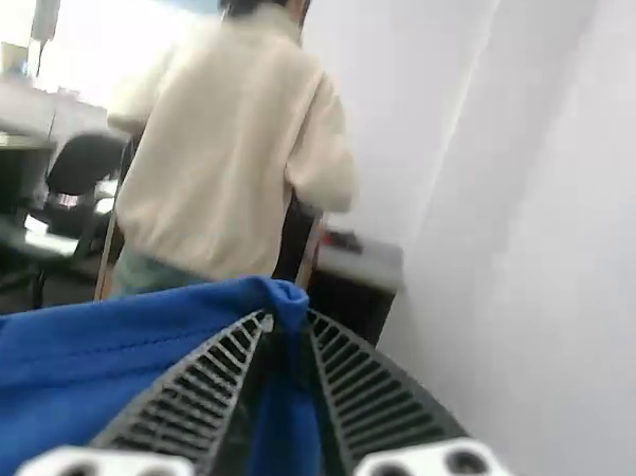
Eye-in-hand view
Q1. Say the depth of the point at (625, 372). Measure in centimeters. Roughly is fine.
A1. Roughly 89 centimeters from the viewpoint.

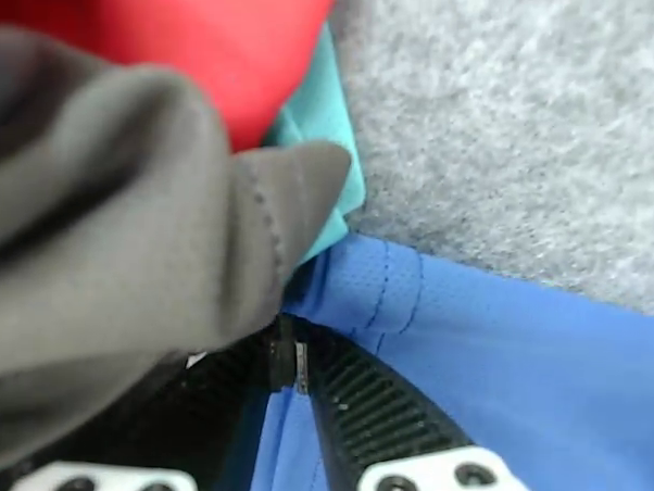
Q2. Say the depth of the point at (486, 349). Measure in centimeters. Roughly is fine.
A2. Roughly 12 centimeters from the viewpoint.

